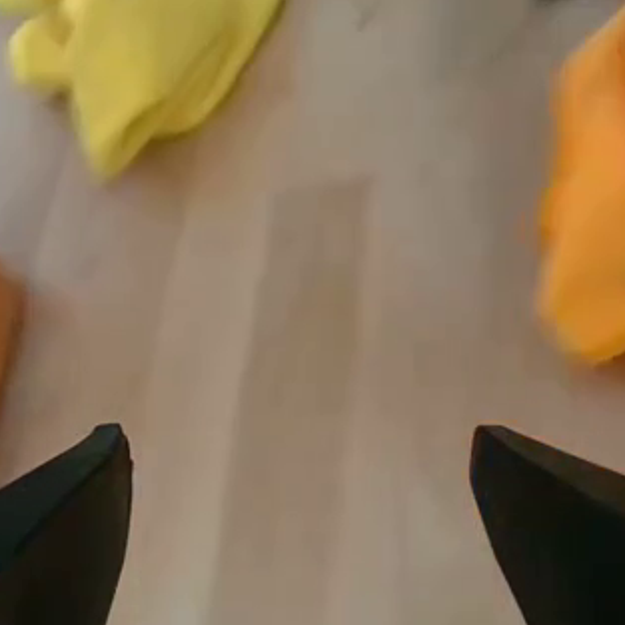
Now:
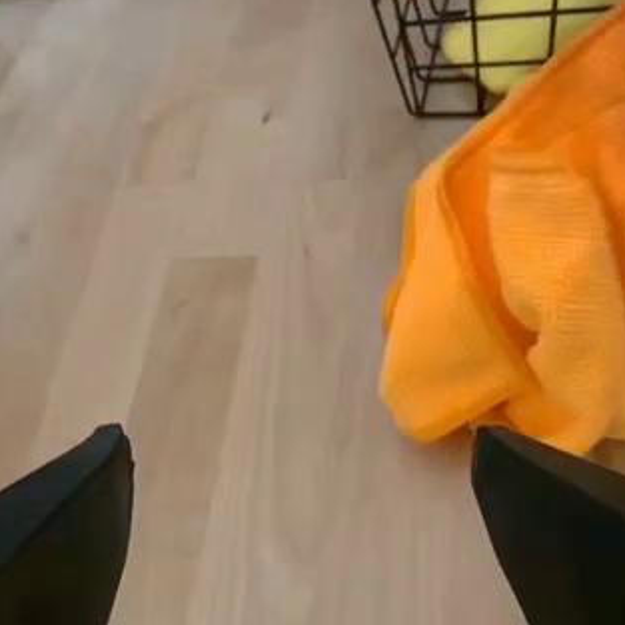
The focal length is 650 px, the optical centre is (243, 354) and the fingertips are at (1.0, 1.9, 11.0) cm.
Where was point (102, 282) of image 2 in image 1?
[201, 223]
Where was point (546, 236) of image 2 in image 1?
out of view
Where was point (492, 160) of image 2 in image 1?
out of view
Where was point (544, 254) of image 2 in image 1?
out of view
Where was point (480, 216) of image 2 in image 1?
out of view
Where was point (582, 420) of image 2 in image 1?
out of view
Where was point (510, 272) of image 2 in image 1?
out of view
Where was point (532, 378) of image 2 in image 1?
out of view
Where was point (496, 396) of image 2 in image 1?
out of view
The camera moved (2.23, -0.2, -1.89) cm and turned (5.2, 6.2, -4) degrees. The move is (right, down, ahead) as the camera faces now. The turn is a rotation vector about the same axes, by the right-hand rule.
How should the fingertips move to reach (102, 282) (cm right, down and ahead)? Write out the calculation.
In image 1: (201, 223)
Lens distortion: small
Without the rotation = (201, 223) rotated by (-5.2, -6.2, 4) degrees = (138, 277)
Disparity in x = 138 − 102 = 36 px
Pixels from centre = 138 − 243 = -105 px
Depth = (focal length × move right − pixels from centre × move ahead) / disparity = (650 × 2.23 − (-105) × (-1.89)) / 36 = (1449.5 − 198.45) / 36 = 1251.05 / 36 = 34.8 cm
Right of the camera = (x − centre x) × depth / focal length = (102 − 243) × 34.8 / 650 = -7.5 cm
Down from the camera = (y − centre y) × depth / focal length = (282 − 354) × 34.8 / 650 = -3.9 cm
Offset = (right, down, depth) − fingertips = (-7.5, -3.9, 34.8) − (1.0, 1.9, 11.0) = (-8.5, -5.8, 23.8) cm
Is that point where the fingertips would close? no
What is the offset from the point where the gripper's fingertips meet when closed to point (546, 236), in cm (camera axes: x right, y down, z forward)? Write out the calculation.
In image 1: out of view, so can't triangulate
Depth ≈ 18.0 cm
Right of the camera = (x − centre x) × depth / focal length = (546 − 243) × 18.0 / 650 = 8.4 cm
Down from the camera = (y − centre y) × depth / focal length = (236 − 354) × 18.0 / 650 = -3.3 cm
Offset = (right, down, depth) − fingertips = (8.4, -3.3, 18.0) − (1.0, 1.9, 11.0) = (7.4, -5.2, 7.0) cm
Is that point where the fingertips would close? no
